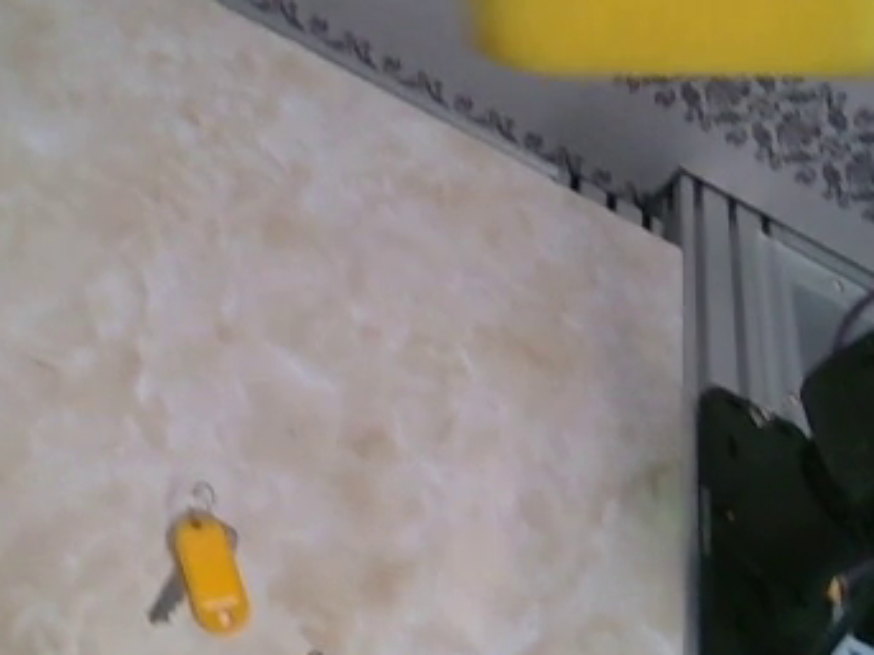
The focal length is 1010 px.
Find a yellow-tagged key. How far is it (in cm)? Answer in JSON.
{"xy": [200, 539], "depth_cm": 39.7}
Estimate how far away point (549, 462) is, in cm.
50.6
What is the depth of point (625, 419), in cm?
54.8
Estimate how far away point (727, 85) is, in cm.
68.2
